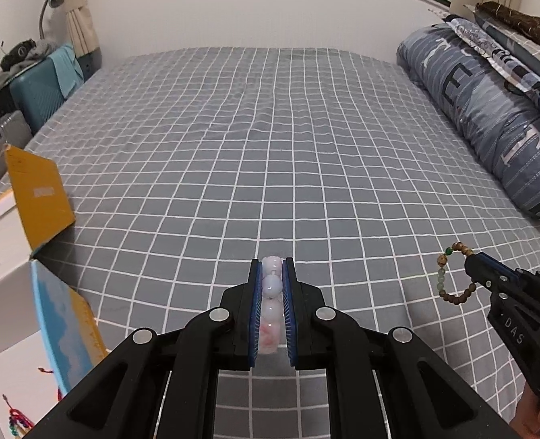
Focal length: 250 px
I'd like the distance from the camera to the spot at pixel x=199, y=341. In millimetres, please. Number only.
62
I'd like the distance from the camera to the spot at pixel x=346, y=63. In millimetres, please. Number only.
793
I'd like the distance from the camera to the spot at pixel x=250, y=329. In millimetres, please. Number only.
73
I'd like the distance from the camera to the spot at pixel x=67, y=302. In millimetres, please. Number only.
192
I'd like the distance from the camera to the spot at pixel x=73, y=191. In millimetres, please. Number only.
396
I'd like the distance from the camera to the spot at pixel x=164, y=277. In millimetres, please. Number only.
295
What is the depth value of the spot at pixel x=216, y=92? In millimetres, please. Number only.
673
